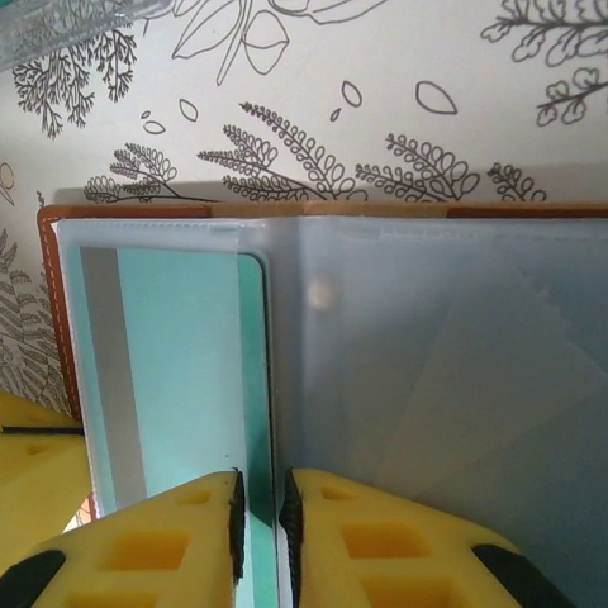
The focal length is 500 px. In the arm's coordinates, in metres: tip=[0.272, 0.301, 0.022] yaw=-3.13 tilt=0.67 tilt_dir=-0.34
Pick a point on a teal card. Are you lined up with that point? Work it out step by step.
Teal card: at (184, 381)
Where the gripper would land, going straight down: (267, 491)
Error right in the image ≈ -0.021 m
Error up in the image ≈ 0.017 m
Image right, in the arm's axes = (cos(yaw), sin(yaw)) = (cos(-3.13), sin(-3.13)) = (-1.000, -0.012)
Image up, in the arm's axes = (-sin(yaw), cos(yaw)) = (0.012, -1.000)
Move = error right * image right + error up * image up = -0.021 * (-1.000, -0.012) + 0.017 * (0.012, -1.000) = (0.021, -0.017) m
New position = tip + move = (0.272, 0.301) + (0.021, -0.017) = (0.293, 0.284) m
Distance to move = sqrt(0.021^2 + (-0.017)^2) = 0.027 m
Lined up (within 0.02 m)? 0.027 >= 0.02, so no
